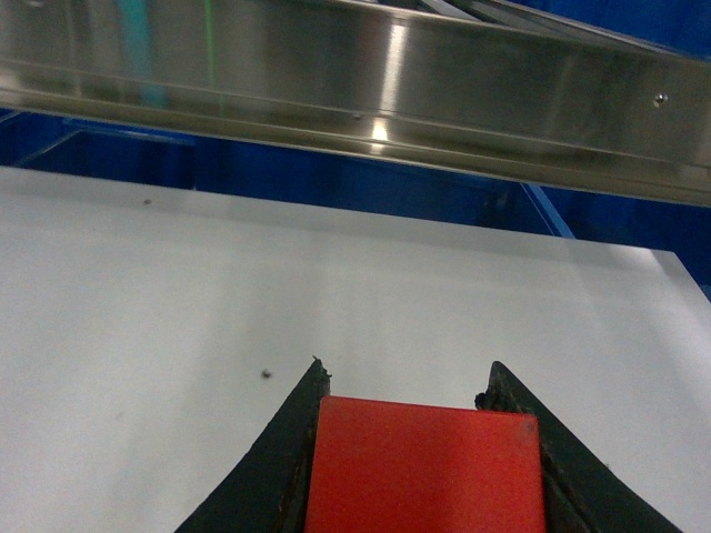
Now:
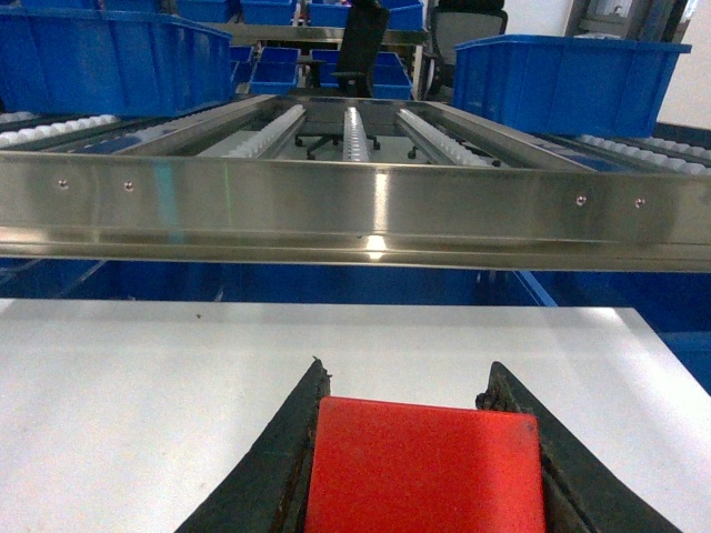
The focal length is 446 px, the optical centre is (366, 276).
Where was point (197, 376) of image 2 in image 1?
[133, 276]
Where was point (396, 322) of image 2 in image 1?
[391, 236]
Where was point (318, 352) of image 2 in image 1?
[291, 262]
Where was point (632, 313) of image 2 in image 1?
[672, 258]
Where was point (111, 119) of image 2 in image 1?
out of view
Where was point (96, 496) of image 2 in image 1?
out of view
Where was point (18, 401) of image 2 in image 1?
out of view
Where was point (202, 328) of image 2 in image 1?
[149, 217]
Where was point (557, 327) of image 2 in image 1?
[582, 263]
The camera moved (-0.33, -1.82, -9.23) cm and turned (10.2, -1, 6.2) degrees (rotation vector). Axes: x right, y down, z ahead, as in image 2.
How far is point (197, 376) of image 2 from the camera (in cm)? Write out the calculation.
Same point in image 1: (133, 276)
Lens distortion: small
Without the rotation = (133, 276) rotated by (-10.2, 1, -6.2) degrees = (144, 381)
Disparity in x = 144 - 197 = -53 px
Pixels from centre = 144 - 366 = -222 px
Depth = (focal length * move right - pixels from centre * move ahead) / disparity = (446 * (-0.33) - (-222) * (-9.23)) / (-53) = (-147.18 - 2049.06) / (-53) = -2196.24 / (-53) = 41.4 cm
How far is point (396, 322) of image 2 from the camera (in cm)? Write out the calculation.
Same point in image 1: (391, 236)
Lens distortion: small
Without the rotation = (391, 236) rotated by (-10.2, 1, -6.2) degrees = (399, 313)
Disparity in y = 313 - 322 = -9 px, too small to triangulate
Estimated depth: about 49.5 cm
